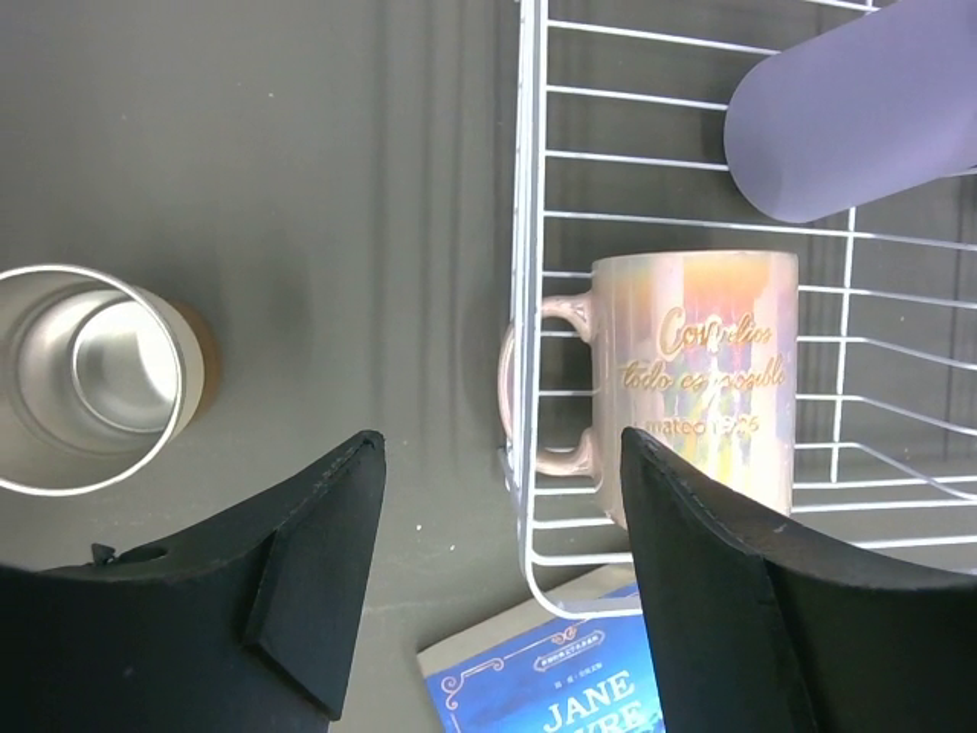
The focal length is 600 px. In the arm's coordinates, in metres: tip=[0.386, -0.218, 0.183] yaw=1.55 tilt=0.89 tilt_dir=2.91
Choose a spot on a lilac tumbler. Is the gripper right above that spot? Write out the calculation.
Lilac tumbler: at (860, 115)
Where the gripper would land: (425, 403)
Error right in the image ≈ 0.159 m
Error up in the image ≈ 0.118 m
Image right, in the arm's axes = (cos(yaw), sin(yaw)) = (cos(1.55), sin(1.55)) = (0.021, 1.000)
Image up, in the arm's axes = (-sin(yaw), cos(yaw)) = (-1.000, 0.021)
Move = error right × image right + error up × image up = 0.159 × (0.021, 1.000) + 0.118 × (-1.000, 0.021) = (-0.115, 0.161) m
Goal = tip + move = (0.386, -0.218) + (-0.115, 0.161) = (0.271, -0.057) m
Distance to move = √((-0.115)² + 0.161²) = 0.198 m
Lined up (within 0.02 m)? 0.198 ≥ 0.02, so no
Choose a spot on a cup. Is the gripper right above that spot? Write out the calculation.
Cup: at (690, 332)
Where the gripper would land: (425, 403)
Error right in the image ≈ 0.088 m
Error up in the image ≈ 0.032 m
Image right, in the arm's axes = (cos(yaw), sin(yaw)) = (cos(1.55), sin(1.55)) = (0.021, 1.000)
Image up, in the arm's axes = (-sin(yaw), cos(yaw)) = (-1.000, 0.021)
Move = error right × image right + error up × image up = 0.088 × (0.021, 1.000) + 0.032 × (-1.000, 0.021) = (-0.030, 0.089) m
Goal = tip + move = (0.386, -0.218) + (-0.030, 0.089) = (0.356, -0.129) m
Distance to move = √((-0.030)² + 0.089²) = 0.094 m
Lined up (within 0.02 m)? 0.094 ≥ 0.02, so no
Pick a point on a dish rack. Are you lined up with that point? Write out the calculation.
Dish rack: at (890, 489)
Where the gripper would land: (425, 403)
Error right in the image ≈ 0.292 m
Error up in the image ≈ -0.059 m
Image right, in the arm's axes = (cos(yaw), sin(yaw)) = (cos(1.55), sin(1.55)) = (0.021, 1.000)
Image up, in the arm's axes = (-sin(yaw), cos(yaw)) = (-1.000, 0.021)
Move = error right × image right + error up × image up = 0.292 × (0.021, 1.000) + (-0.059) × (-1.000, 0.021) = (0.065, 0.291) m
Goal = tip + move = (0.386, -0.218) + (0.065, 0.291) = (0.451, 0.073) m
Distance to move = √(0.065² + 0.291²) = 0.298 m
Lined up (within 0.02 m)? 0.298 ≥ 0.02, so no
